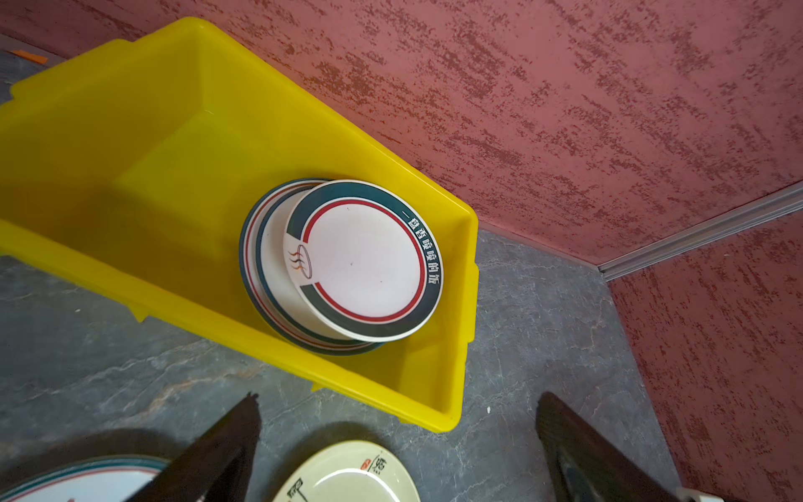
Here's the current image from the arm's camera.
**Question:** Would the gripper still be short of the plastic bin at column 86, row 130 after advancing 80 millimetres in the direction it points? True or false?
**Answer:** True

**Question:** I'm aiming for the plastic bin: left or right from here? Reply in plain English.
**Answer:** Looks like left.

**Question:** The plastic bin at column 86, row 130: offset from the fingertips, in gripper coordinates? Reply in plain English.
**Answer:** Move 233 millimetres to the left, 67 millimetres up and 169 millimetres forward.

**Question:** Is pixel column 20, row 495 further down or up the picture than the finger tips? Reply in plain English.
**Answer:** Pixel column 20, row 495 is further down in the picture.

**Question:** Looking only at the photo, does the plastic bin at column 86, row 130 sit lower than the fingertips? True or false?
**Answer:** False.

